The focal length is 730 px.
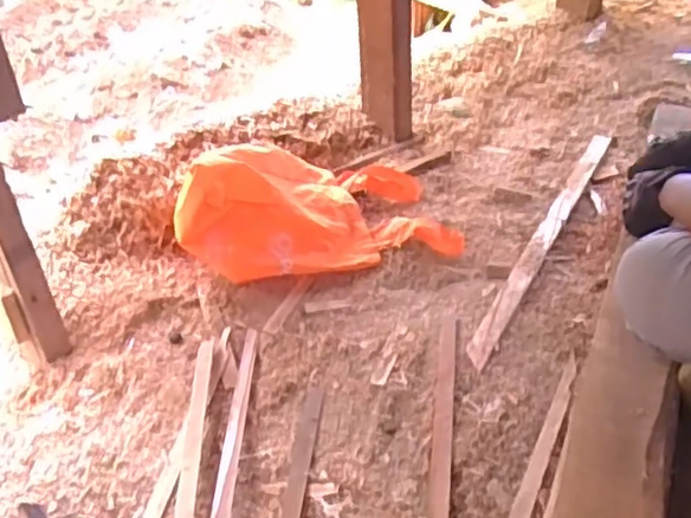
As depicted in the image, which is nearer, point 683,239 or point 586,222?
point 683,239

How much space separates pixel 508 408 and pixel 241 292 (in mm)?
506

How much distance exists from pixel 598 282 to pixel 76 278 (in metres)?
0.886

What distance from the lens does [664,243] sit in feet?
2.940

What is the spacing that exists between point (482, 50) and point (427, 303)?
0.955 meters

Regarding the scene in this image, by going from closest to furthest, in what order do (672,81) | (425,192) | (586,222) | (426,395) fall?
(426,395) < (586,222) < (425,192) < (672,81)

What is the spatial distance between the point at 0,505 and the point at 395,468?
1.717 ft

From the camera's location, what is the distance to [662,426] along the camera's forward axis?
2.889 ft

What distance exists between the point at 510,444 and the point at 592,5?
149.4 centimetres

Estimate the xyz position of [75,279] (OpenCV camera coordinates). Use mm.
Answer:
(-466, 36, 1266)

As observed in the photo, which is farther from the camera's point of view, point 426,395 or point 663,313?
point 426,395

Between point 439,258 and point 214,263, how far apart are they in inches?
15.78

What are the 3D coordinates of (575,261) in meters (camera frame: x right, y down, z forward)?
(0.399, 0.005, 1.274)

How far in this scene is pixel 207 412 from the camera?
105.6cm

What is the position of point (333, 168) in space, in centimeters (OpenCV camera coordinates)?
(-2.6, -19.3, 156.5)

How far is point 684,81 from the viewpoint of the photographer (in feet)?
5.605

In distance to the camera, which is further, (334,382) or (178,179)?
(178,179)

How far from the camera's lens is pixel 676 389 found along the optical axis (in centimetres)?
92.9

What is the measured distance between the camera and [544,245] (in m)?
1.305

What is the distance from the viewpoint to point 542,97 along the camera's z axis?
180.3 cm

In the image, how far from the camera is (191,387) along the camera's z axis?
3.600 feet

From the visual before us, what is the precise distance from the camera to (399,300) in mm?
1260

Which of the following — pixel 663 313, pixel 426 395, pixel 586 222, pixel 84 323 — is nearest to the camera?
pixel 663 313
